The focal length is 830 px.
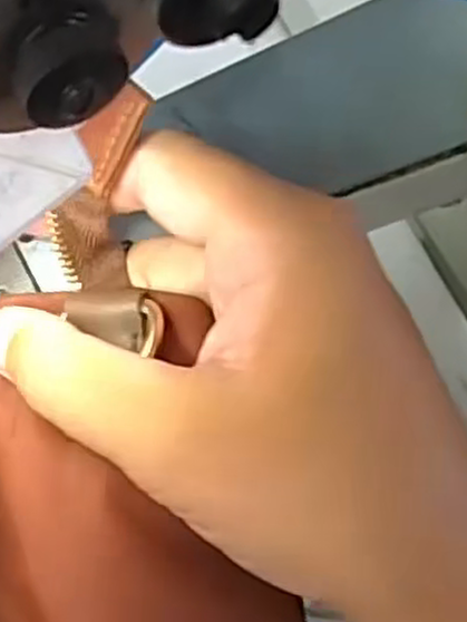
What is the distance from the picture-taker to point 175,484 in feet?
0.57

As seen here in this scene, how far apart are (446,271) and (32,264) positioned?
24.3 cm

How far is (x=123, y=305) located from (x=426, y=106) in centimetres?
12.0

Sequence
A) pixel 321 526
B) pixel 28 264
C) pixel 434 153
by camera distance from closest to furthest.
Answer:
1. pixel 321 526
2. pixel 28 264
3. pixel 434 153

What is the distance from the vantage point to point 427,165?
267 millimetres

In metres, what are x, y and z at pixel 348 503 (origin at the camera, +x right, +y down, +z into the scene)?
(0.023, 0.039, 0.169)

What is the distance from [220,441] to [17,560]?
0.196 feet

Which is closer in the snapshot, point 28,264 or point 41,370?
point 41,370

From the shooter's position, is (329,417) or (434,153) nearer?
(329,417)

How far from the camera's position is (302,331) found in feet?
0.57

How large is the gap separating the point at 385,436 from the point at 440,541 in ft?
0.08

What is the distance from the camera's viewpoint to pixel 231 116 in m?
0.26

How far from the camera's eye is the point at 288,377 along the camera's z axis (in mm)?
173

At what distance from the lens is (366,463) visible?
0.17 meters

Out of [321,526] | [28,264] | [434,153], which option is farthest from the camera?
[434,153]

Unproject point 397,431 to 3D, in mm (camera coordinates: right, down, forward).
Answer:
(33, 25, 174)

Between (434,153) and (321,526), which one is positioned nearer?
(321,526)

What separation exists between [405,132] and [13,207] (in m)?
0.17

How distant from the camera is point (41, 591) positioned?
0.601ft

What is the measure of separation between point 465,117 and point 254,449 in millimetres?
146

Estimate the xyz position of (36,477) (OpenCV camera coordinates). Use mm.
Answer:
(-49, 41, 198)

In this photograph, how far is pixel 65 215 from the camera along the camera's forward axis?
0.676ft

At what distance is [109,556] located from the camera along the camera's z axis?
7.44 inches
